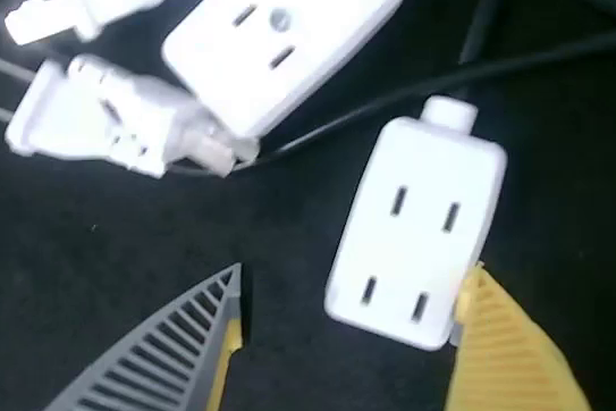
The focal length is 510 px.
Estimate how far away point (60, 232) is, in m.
0.16
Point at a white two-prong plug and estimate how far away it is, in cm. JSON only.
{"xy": [98, 110], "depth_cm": 13.8}
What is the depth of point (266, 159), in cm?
14.2
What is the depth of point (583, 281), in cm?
13.5
